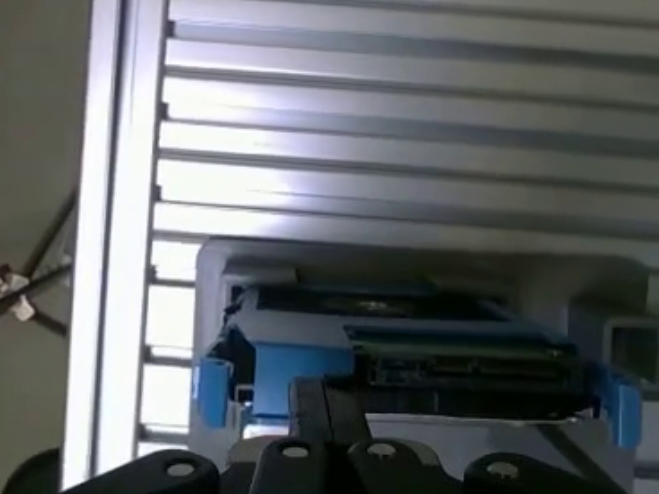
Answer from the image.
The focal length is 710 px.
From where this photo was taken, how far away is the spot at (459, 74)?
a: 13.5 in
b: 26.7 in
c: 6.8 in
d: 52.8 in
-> a
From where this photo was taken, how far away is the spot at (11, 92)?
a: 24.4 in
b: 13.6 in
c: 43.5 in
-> c
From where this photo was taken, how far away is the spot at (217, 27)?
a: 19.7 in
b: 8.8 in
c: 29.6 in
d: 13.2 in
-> d
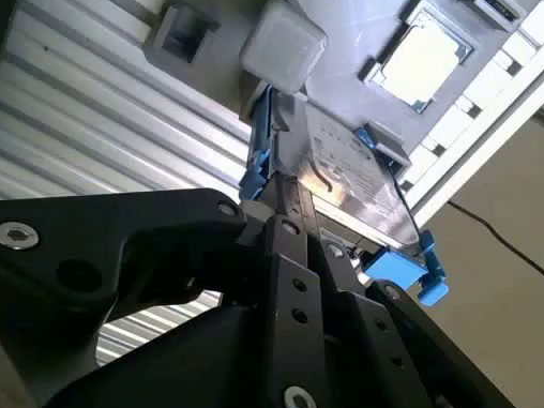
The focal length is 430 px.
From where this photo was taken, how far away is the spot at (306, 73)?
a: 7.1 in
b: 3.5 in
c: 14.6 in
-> a
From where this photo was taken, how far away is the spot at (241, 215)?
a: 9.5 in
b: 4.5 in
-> b
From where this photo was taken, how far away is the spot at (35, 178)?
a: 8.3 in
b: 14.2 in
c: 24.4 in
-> b
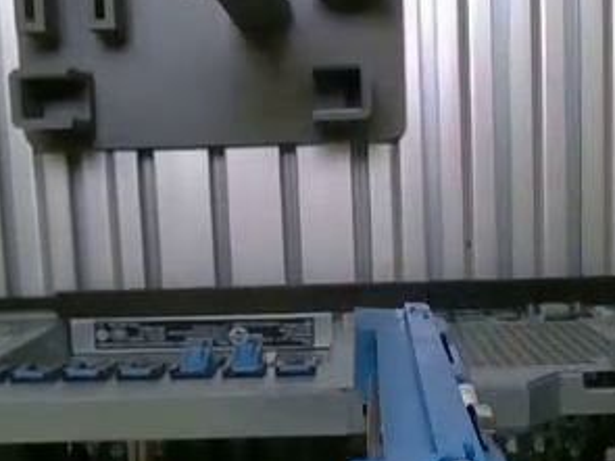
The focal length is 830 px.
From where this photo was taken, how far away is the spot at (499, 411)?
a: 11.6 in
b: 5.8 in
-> a
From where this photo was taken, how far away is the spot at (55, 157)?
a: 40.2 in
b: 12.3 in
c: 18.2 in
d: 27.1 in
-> c
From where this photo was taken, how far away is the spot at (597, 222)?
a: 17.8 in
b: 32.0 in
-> a
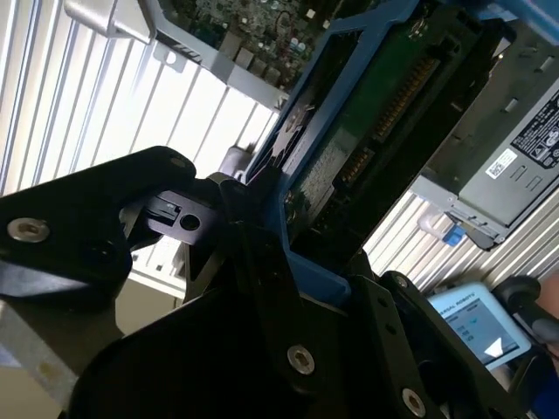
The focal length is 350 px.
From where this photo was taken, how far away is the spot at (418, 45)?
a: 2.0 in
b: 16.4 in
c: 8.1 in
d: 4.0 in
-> d
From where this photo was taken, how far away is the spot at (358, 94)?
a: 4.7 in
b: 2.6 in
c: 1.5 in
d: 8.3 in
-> a
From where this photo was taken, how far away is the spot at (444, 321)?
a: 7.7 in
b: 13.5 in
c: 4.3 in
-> c
